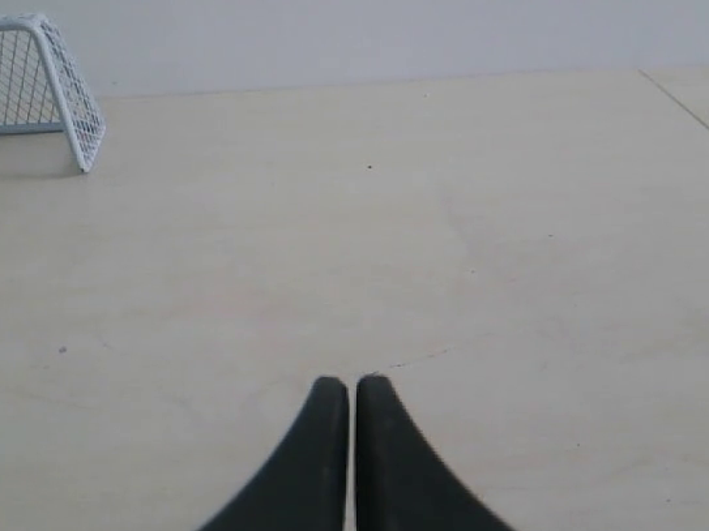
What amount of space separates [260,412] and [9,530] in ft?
0.389

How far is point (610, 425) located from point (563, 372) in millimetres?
38

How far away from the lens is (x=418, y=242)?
44.7 cm

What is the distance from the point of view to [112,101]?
657 mm

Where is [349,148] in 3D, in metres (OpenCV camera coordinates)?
(-0.005, -0.103, 0.562)

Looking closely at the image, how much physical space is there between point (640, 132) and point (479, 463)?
39.1cm

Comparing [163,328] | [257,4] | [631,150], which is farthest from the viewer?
[257,4]

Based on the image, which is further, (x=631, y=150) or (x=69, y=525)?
(x=631, y=150)

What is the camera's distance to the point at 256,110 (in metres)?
0.630

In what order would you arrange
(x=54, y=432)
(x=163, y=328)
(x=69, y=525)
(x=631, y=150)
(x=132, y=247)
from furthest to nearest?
(x=631, y=150) > (x=132, y=247) > (x=163, y=328) > (x=54, y=432) > (x=69, y=525)

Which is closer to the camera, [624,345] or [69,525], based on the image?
[69,525]

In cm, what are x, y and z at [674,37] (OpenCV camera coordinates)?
(33.0, -23.6, 66.4)

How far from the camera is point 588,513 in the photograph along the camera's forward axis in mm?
284

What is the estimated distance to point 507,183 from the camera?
50.7 centimetres

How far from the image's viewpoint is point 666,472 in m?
0.298

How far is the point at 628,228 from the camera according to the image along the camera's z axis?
1.486 feet

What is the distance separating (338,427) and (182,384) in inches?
10.69

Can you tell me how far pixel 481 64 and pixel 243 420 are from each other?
18.95 inches

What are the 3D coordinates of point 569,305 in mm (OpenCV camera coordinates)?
(130, 24, 390)

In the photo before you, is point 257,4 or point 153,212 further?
point 257,4

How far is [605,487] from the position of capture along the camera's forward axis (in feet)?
0.963

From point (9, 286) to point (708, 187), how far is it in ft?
1.653

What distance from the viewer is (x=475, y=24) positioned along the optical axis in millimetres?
636
